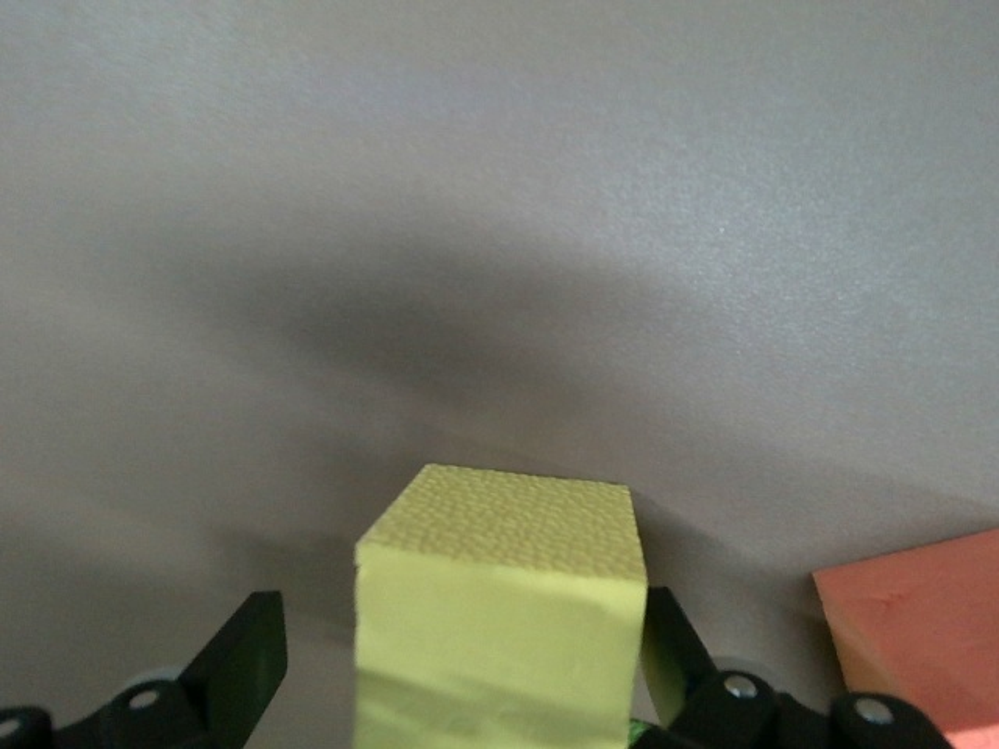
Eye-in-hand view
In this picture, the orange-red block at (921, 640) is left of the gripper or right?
right

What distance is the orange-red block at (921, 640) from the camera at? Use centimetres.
about 12.6 centimeters

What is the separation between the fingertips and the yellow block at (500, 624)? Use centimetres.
about 5.6 centimeters

